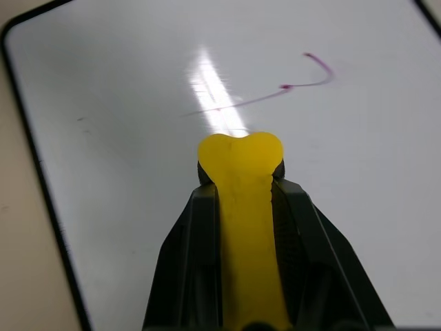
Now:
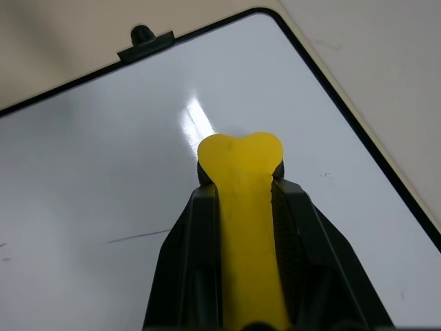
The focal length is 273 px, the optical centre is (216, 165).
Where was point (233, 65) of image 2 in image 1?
out of view
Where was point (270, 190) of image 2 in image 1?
on the gripper
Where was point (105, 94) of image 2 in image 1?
out of view
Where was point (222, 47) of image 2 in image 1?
out of view
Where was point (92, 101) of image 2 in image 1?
out of view
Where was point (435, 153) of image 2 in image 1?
out of view
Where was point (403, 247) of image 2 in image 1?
out of view
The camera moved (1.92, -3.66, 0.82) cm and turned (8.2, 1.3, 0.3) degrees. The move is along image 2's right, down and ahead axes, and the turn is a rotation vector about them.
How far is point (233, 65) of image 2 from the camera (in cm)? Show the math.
Same point in image 1: out of view, so can't triangulate
Depth by eye ≈ 14.8 cm
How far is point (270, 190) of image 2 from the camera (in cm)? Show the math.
Same point in image 1: it moves with the camera, so can't triangulate
Depth by eye ≈ 9.5 cm
